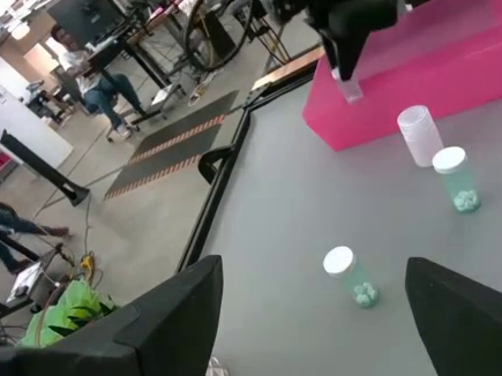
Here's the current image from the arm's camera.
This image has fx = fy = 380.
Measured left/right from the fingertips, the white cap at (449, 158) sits 12.6 centimeters right.
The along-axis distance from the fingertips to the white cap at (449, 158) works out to 20.5 centimeters.
